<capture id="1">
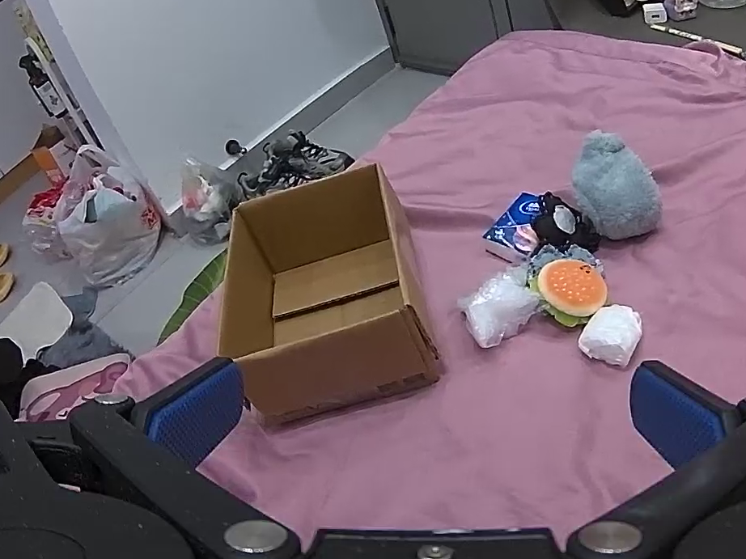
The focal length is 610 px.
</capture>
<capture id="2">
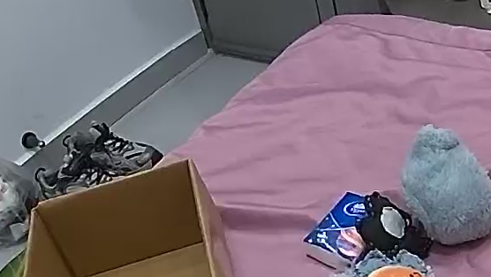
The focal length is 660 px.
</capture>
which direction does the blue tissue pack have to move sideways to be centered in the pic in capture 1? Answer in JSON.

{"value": "left"}

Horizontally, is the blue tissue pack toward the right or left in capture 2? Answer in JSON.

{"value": "right"}

